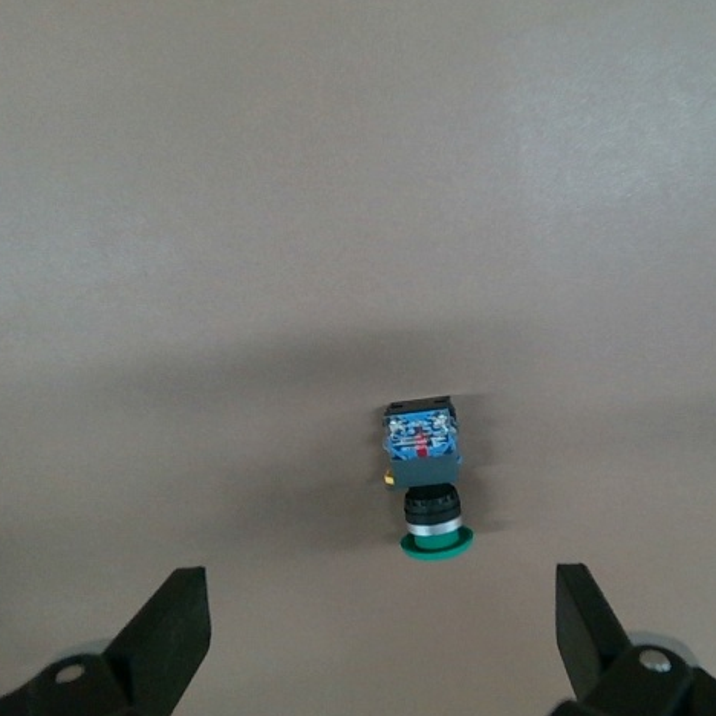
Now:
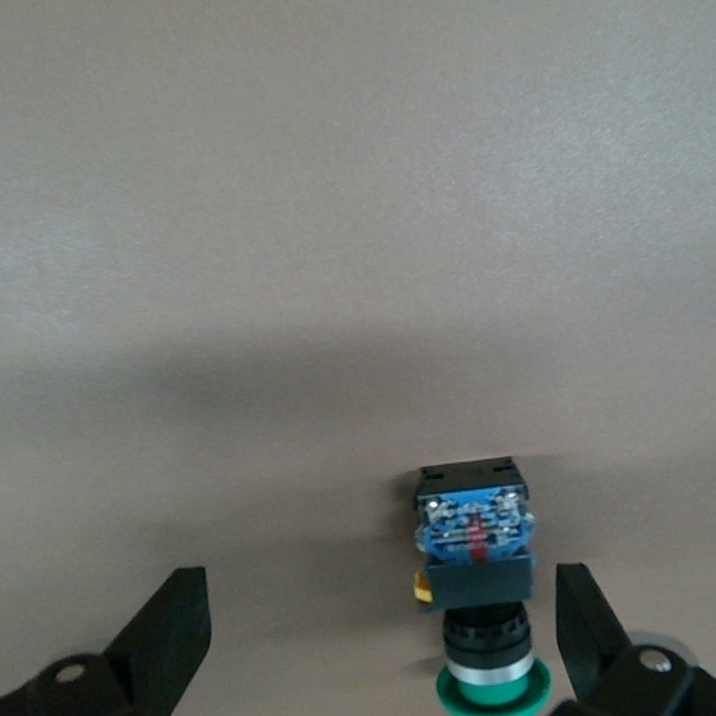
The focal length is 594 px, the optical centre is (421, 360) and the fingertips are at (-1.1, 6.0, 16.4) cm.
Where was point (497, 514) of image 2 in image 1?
[432, 427]
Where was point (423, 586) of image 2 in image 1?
[388, 474]
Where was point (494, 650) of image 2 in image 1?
[434, 513]
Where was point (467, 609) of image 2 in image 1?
[416, 488]
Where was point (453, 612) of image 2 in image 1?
[409, 492]
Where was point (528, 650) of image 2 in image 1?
[458, 515]
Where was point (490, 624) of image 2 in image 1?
[430, 498]
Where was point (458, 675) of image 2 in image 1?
[412, 531]
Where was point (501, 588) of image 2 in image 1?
[437, 474]
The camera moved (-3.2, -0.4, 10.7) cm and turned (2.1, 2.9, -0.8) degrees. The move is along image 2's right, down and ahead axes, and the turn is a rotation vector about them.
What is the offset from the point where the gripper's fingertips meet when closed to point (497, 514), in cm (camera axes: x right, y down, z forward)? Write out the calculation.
Same point in image 1: (432, 427)
Lens distortion: small
Corrected for the turn = (432, 427) rotated by (-2.1, -2.9, 0.8) degrees = (401, 449)
Disparity in x = 401 − 497 = -96 px
Pixels from centre = 401 − 421 = -20 px
Depth = (focal length × move right − pixels from centre × move ahead) / disparity = (594 × (-3.2) − (-20) × 10.7) / (-96) = (-1900.8 − (-214)) / (-96) = -1686.8 / (-96) = 17.6 cm
Right of the camera = (x − centre x) × depth / focal length = (497 − 421) × 17.6 / 594 = 2.3 cm
Down from the camera = (y − centre y) × depth / focal length = (514 − 360) × 17.6 / 594 = 4.6 cm
Offset = (right, down, depth) − fingertips = (2.3, 4.6, 17.6) − (-1.1, 6.0, 16.4) = (3.4, -1.4, 1.2) cm
Between the fingers? maybe
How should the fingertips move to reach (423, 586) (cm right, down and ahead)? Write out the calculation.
Same point in image 1: (388, 474)
Lens distortion: small
Corrected for the turn = (388, 474) rotated by (-2.1, -2.9, 0.8) degrees = (356, 497)
Disparity in y = 497 − 586 = -89 px
Pixels from centre = 497 − 360 = 137 px
Depth = (focal length × move down − pixels from centre × move ahead) / disparity = (594 × (-0.4) − 137 × 10.7) / (-89) = (-237.6 − 1465.9) / (-89) = -1703.5 / (-89) = 19.1 cm
Right of the camera = (x − centre x) × depth / focal length = (423 − 421) × 19.1 / 594 = 0.1 cm
Down from the camera = (y − centre y) × depth / focal length = (586 − 360) × 19.1 / 594 = 7.3 cm
Offset = (right, down, depth) − fingertips = (0.1, 7.3, 19.1) − (-1.1, 6.0, 16.4) = (1.2, 1.3, 2.7) cm
Between the fingers? no
